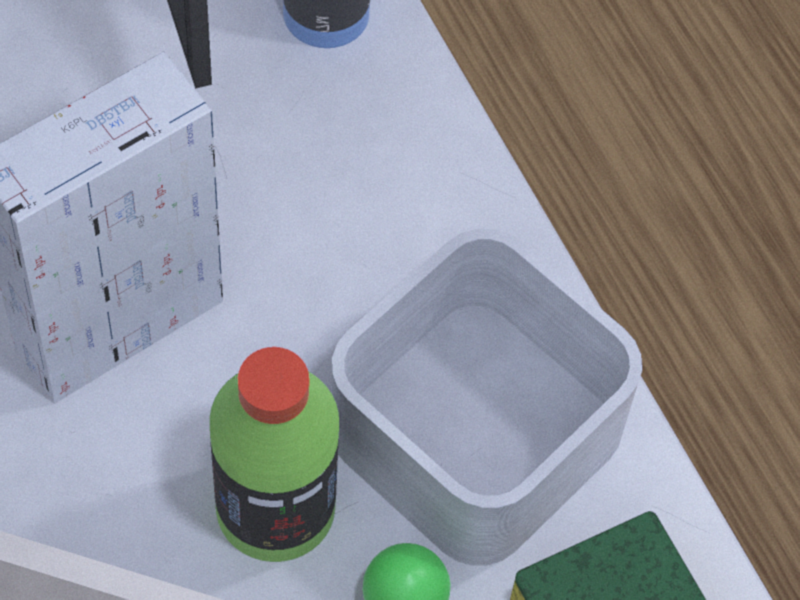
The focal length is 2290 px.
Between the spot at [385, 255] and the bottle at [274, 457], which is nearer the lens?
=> bottle at [274, 457]
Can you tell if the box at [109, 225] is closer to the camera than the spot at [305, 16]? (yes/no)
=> yes
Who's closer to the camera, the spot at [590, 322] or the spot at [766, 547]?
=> spot at [590, 322]
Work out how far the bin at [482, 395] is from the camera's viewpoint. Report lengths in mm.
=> 1107
